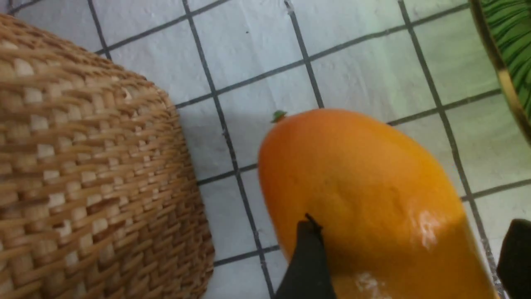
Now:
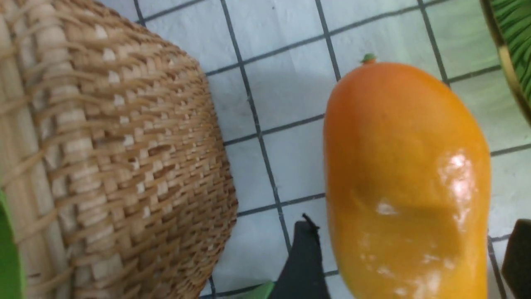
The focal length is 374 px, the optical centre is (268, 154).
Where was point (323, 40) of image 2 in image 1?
[303, 65]
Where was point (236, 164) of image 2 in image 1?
[212, 206]
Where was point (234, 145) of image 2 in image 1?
[209, 184]
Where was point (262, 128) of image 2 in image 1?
[239, 165]
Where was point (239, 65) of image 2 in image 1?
[213, 95]
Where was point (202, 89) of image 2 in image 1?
[169, 123]
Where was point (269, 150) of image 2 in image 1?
[247, 189]
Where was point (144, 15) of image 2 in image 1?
[108, 44]
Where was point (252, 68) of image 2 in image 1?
[226, 98]
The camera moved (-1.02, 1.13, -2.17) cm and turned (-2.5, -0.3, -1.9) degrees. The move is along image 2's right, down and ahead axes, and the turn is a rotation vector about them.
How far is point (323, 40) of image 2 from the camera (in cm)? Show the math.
Match in image 1: (303, 65)
Lens distortion: small
Corrected for the turn = (303, 65) rotated by (2.5, 0.3, 1.9) degrees = (309, 49)
Disparity in x = 309 - 323 = -14 px
Pixels from centre = 309 - 268 = 41 px
Depth = (focal length × move right - pixels from centre × move ahead) / disparity = (374 × (-1.02) - 41 × (-2.17)) / (-14) = (-381.48 - (-88.97)) / (-14) = -292.51 / (-14) = 20.9 cm
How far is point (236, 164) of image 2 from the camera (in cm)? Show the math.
Match in image 1: (212, 206)
Lens distortion: small
Corrected for the turn = (212, 206) rotated by (2.5, 0.3, 1.9) degrees = (213, 188)
Disparity in y = 188 - 164 = 24 px
Pixels from centre = 188 - 154 = 34 px
Depth = (focal length × move down - pixels from centre × move ahead) / disparity = (374 × 1.13 - 34 × (-2.17)) / 24 = (422.62 - (-73.78)) / 24 = 496.4 / 24 = 20.7 cm
